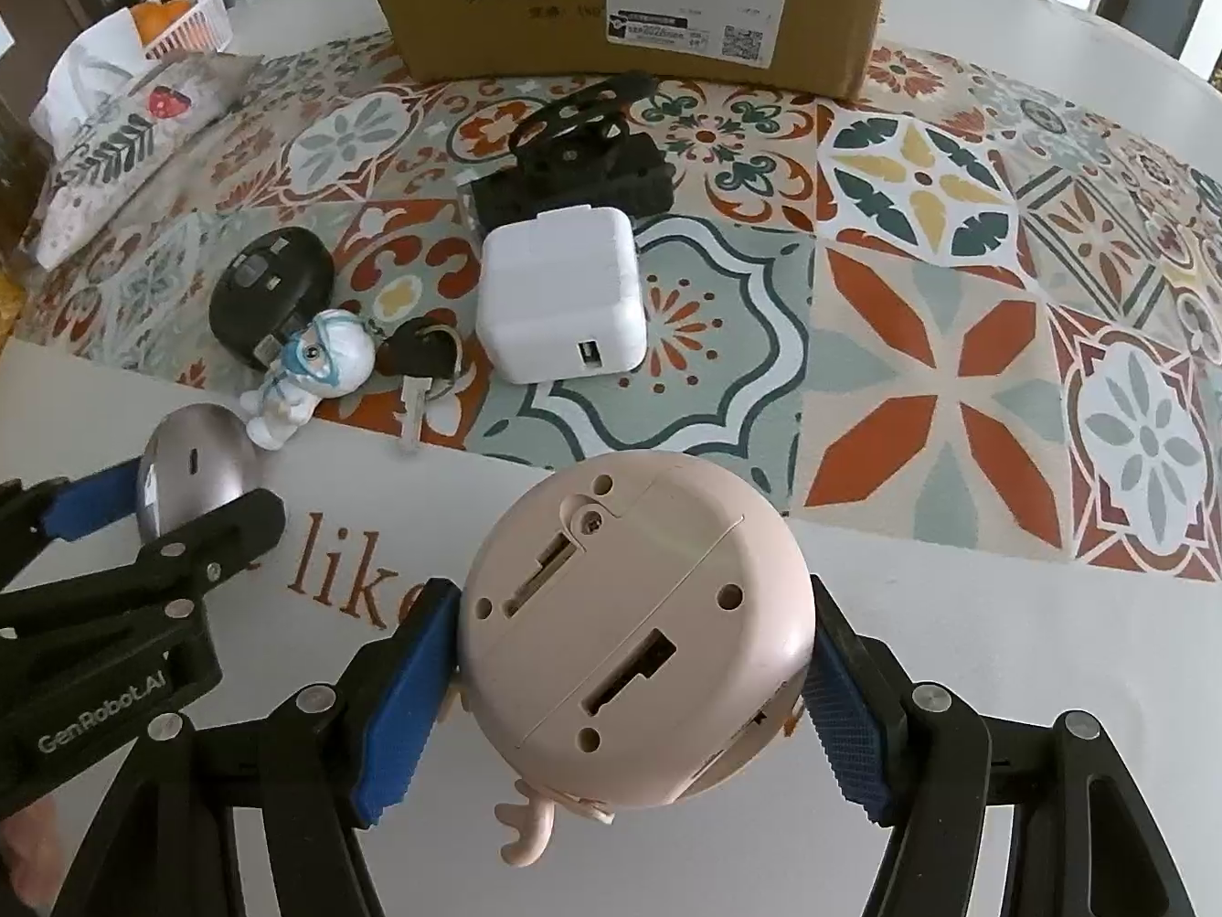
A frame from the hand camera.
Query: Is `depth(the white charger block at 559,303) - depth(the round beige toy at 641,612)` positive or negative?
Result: positive
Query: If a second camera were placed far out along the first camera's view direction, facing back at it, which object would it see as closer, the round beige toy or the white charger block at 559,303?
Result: the white charger block
